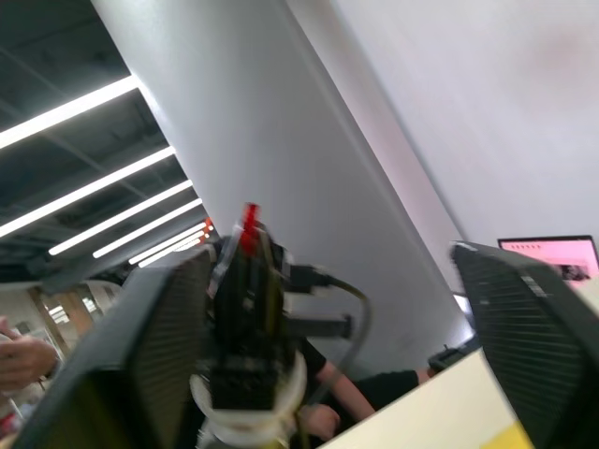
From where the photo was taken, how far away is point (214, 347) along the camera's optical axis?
0.578ft

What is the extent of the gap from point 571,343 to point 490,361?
0.028 metres

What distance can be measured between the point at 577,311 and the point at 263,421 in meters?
0.170

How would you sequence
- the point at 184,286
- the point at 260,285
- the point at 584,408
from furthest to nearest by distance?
the point at 260,285
the point at 184,286
the point at 584,408

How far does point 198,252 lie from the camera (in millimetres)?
96

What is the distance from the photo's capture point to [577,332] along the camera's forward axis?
60mm

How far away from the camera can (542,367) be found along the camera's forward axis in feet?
0.223

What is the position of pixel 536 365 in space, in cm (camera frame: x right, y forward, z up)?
(4.5, 6.9, -2.7)

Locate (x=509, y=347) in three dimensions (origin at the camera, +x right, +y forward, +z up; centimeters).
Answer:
(4.5, 7.8, -2.7)

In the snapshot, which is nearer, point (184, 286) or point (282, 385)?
point (184, 286)

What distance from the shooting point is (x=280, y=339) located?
182 millimetres

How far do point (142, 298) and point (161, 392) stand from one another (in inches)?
0.68

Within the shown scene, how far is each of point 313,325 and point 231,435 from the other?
0.080 metres

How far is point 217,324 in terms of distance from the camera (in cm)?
17.0

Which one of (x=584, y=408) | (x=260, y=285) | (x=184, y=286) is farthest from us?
(x=260, y=285)

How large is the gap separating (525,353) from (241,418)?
0.157 meters

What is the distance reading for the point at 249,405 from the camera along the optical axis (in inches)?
7.20

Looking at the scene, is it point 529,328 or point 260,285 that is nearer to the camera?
point 529,328

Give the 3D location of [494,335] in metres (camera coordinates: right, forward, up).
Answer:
(0.045, 0.083, -0.026)

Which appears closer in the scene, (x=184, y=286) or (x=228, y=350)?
(x=184, y=286)

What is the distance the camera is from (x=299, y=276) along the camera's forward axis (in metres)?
0.211

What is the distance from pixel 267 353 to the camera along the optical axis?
0.178 meters
